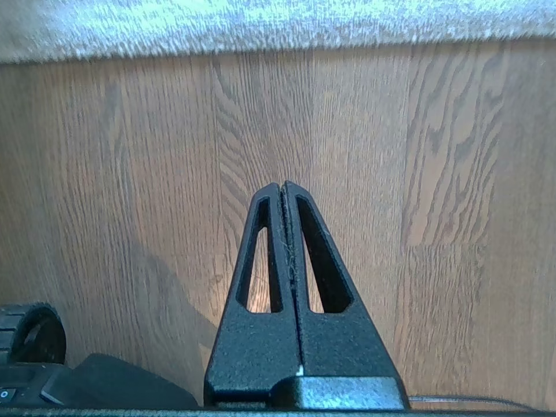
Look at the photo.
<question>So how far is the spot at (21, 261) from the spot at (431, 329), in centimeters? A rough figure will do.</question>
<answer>Approx. 61cm</answer>
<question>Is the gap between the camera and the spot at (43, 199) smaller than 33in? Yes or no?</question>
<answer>Yes</answer>
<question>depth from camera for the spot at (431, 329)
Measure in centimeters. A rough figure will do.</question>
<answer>Approx. 57cm</answer>
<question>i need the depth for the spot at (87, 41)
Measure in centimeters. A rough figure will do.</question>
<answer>Approx. 44cm</answer>
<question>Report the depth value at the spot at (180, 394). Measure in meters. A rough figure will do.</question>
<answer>Approx. 0.52m</answer>
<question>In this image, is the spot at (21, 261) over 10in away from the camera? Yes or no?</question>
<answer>Yes</answer>
